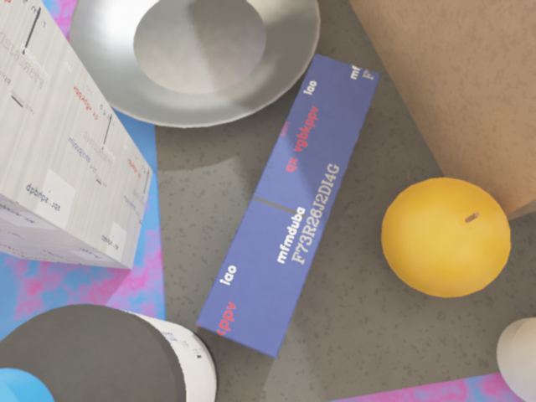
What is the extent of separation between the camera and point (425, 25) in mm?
246

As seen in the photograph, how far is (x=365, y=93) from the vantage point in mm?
255

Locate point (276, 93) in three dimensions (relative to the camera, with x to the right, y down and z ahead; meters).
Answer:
(0.006, -0.073, 0.273)

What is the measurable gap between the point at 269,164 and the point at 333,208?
6.0cm

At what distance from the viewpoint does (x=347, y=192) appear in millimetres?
274

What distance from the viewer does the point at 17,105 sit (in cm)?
13.5

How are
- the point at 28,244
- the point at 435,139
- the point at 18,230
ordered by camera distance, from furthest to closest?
the point at 435,139
the point at 28,244
the point at 18,230

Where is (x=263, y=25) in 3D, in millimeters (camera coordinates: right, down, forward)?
(-4, -138, 318)

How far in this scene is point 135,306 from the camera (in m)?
0.250

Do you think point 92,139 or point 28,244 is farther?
point 28,244

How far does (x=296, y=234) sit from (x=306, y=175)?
0.119ft

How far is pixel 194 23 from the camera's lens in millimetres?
319

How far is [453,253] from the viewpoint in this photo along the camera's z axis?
0.656ft

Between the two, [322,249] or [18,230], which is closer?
[18,230]

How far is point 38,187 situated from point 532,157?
22.1 cm

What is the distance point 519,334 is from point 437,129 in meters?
0.132

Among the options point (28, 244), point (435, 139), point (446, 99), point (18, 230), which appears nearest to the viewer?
point (18, 230)

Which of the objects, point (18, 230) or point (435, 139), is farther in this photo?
point (435, 139)

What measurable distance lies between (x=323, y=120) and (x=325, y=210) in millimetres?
59

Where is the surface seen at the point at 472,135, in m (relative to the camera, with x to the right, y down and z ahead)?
(0.119, -0.038, 0.236)

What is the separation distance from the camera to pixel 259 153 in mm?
284

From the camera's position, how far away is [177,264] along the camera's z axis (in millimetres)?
257

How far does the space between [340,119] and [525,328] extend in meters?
0.157
